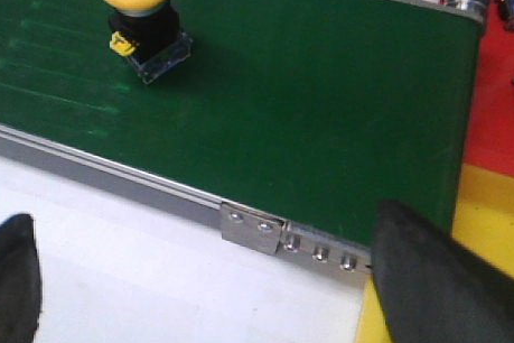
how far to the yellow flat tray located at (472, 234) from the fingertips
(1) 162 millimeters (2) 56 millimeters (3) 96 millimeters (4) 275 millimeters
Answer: (4)
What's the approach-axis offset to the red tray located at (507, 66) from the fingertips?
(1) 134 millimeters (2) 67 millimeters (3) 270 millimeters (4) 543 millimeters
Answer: (3)
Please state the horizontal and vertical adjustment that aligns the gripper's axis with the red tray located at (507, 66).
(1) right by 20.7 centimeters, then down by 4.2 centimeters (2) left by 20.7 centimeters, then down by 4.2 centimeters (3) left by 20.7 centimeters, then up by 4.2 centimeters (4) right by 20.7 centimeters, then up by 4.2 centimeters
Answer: (1)
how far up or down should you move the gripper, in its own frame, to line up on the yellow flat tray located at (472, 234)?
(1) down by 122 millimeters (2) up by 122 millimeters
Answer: (1)
